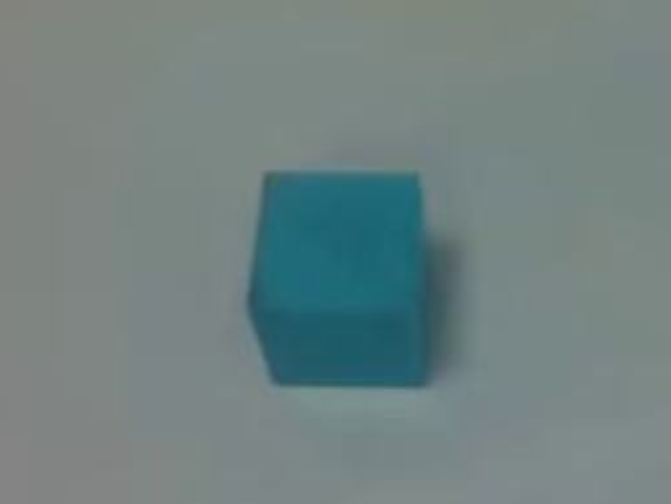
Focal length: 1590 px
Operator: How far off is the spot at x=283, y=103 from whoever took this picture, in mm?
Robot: about 466 mm
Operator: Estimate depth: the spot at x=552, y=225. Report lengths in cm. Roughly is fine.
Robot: about 43 cm
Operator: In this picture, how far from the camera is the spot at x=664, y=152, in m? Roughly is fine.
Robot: about 0.44 m
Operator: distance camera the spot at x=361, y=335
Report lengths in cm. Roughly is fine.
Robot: about 39 cm
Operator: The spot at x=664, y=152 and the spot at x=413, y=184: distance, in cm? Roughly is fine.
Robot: about 9 cm
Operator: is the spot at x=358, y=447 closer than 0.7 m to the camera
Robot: yes
